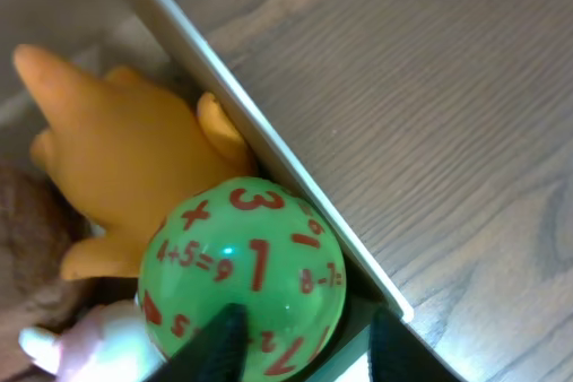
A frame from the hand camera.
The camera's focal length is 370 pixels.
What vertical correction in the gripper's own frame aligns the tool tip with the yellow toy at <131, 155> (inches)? up by 1.0 in
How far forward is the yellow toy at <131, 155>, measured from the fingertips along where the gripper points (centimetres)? roughly 5.9 cm
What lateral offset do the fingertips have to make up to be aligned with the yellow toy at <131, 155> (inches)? left by 2.5 in
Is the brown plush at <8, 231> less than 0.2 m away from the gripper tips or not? yes
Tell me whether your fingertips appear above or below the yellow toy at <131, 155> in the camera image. below
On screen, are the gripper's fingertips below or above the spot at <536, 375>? above
